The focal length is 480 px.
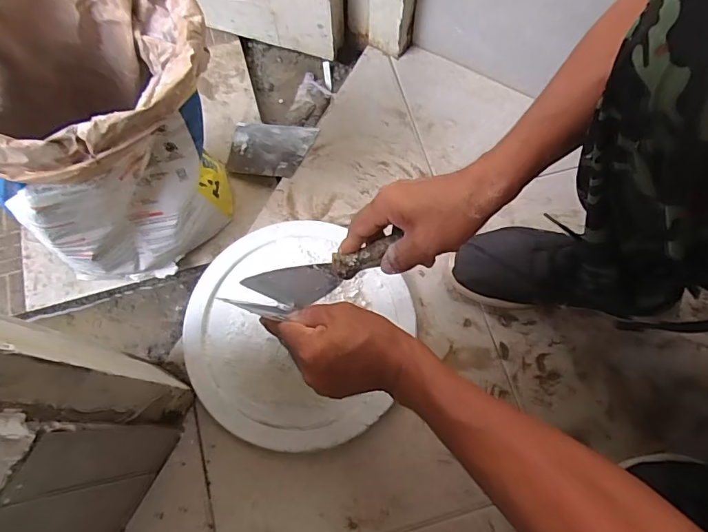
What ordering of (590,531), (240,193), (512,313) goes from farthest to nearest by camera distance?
1. (240,193)
2. (512,313)
3. (590,531)

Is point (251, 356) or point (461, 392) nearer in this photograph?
point (461, 392)

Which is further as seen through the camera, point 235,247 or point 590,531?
point 235,247

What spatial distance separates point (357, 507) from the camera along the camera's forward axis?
586 millimetres

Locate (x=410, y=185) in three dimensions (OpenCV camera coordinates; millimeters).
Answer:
(46, -65, 387)

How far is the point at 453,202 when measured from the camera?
367mm

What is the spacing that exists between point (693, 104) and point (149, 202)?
551 mm

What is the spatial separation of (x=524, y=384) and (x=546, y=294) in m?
0.130

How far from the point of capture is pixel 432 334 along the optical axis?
65.2 cm

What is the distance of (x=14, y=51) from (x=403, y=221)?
1.366ft

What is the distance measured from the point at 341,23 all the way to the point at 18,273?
2.139ft

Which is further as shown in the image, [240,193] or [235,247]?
[240,193]

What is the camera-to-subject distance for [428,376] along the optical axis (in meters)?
0.381

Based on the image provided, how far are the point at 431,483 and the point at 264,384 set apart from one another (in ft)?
0.795

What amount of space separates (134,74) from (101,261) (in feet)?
0.779

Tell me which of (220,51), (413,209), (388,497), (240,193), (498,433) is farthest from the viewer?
(220,51)

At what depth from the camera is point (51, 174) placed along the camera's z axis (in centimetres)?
40.5

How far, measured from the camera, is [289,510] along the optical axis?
58.2 cm

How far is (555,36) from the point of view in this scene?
0.684 meters

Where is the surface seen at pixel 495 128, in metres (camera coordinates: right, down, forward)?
(0.231, -0.224, 0.775)

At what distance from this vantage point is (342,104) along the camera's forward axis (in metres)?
0.779

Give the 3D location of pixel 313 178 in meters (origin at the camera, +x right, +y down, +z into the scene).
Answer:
(-0.062, -0.135, 0.728)

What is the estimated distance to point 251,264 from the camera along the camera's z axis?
0.666 m
